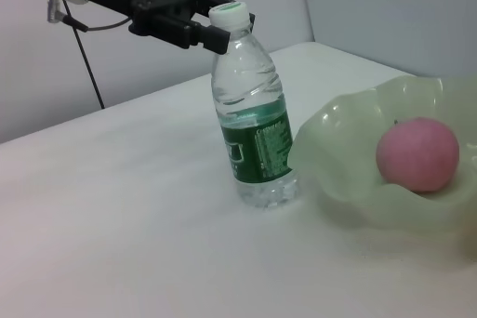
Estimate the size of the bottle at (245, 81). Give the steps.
Real size ≈ 18.4 cm
Edge pixels: (227, 4), (274, 206)
Size in pixels = √((274 - 227)² + (206 - 4)²) = 207 px
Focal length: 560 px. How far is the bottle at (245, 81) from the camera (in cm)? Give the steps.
Depth = focal length × real size / size in pixels = 560 × 18.4 / 207 = 49.8 cm
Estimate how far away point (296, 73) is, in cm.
81.5
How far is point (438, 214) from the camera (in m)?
0.383
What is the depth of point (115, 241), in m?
0.498
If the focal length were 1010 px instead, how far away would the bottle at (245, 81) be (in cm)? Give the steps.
Depth = focal length × real size / size in pixels = 1010 × 18.4 / 207 = 89.8 cm
